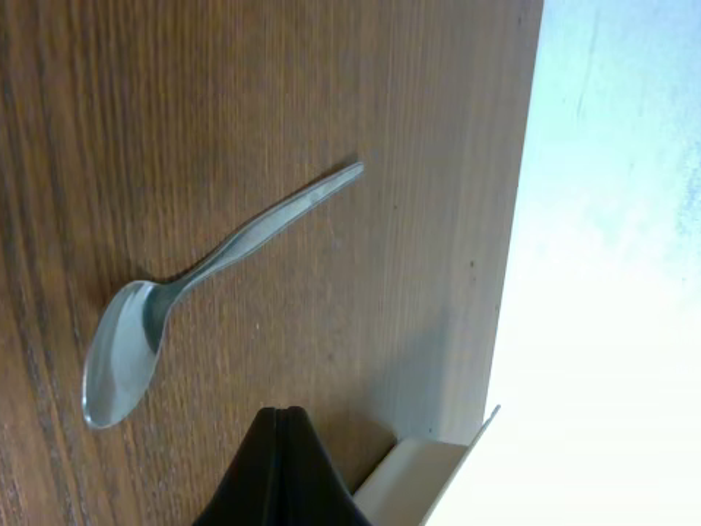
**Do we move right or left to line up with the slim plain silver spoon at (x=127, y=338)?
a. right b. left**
b. left

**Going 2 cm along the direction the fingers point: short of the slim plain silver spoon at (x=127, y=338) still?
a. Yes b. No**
a. Yes

